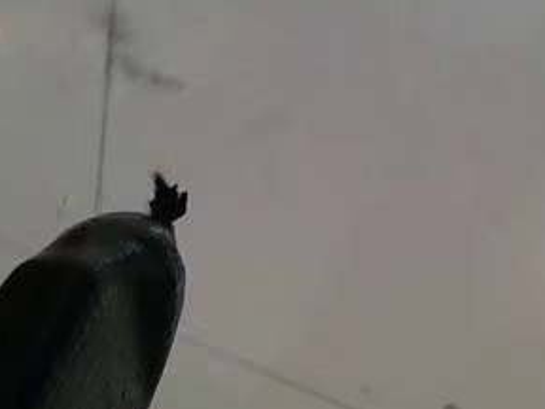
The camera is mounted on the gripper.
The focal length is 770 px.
### Which of the two, point (91, 59) or point (515, 2), is further from the camera?
Point (91, 59).

### Give an estimate of the distance between point (91, 59) and point (515, 2).
44.6 centimeters.

### What's the range from the camera to point (36, 161)?
93.6 centimeters.

### Seen from the camera, which is farther off, point (322, 46) or point (16, 294)?
Point (322, 46).

### Which object, point (485, 38) or point (158, 279), has more distance to the camera?
Point (485, 38).

